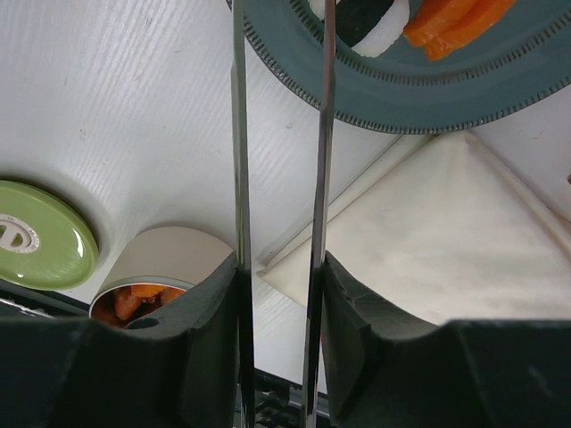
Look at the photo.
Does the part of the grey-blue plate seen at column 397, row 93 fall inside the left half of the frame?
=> no
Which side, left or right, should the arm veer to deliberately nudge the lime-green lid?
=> left
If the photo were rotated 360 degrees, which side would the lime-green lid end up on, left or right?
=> left
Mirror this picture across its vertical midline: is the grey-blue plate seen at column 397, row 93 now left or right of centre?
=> left
